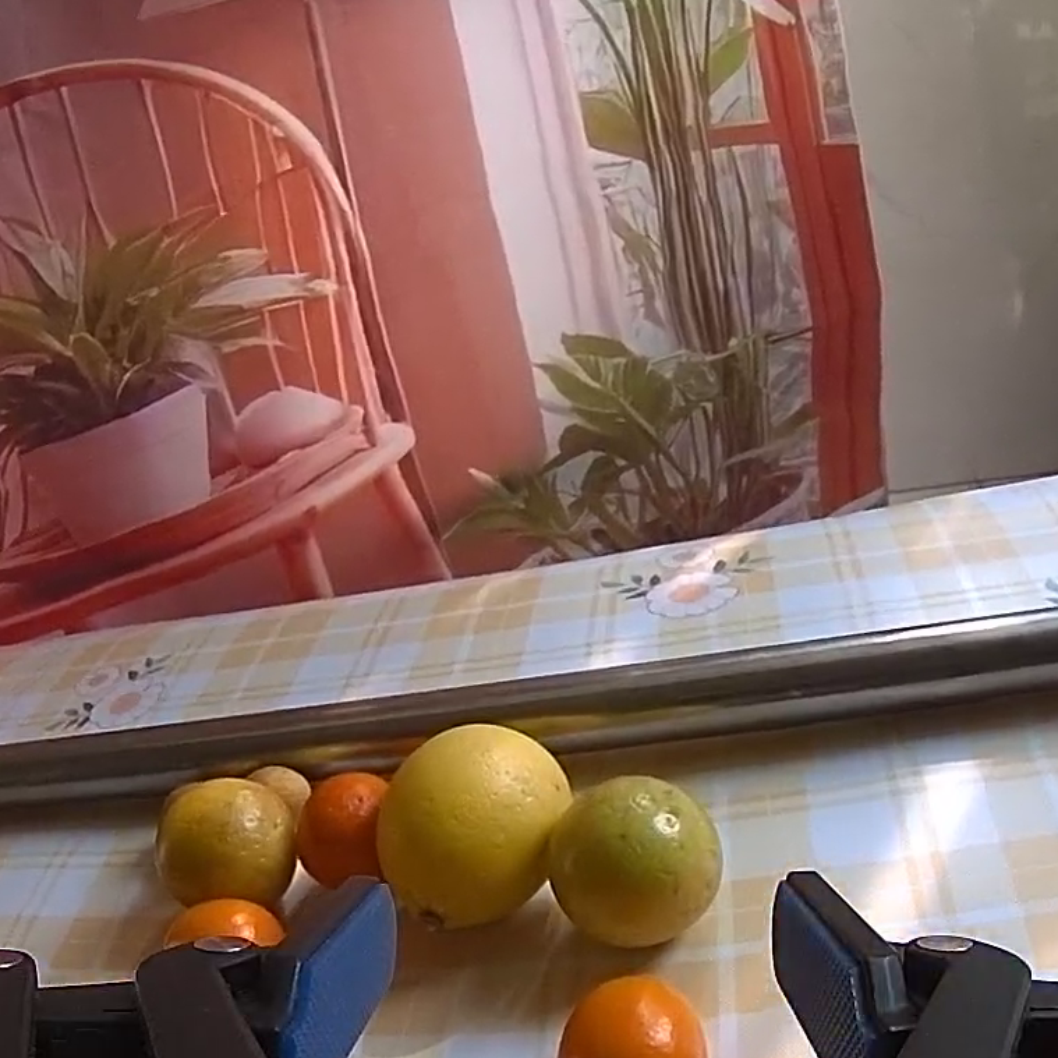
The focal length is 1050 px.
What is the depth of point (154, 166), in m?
0.603
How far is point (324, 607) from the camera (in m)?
0.503
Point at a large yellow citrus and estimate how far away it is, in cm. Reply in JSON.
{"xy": [471, 806], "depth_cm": 28.3}
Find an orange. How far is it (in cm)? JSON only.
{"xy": [633, 1044], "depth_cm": 22.6}
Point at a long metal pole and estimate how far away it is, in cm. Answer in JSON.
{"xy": [1005, 654], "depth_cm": 32.3}
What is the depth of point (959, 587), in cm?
40.1
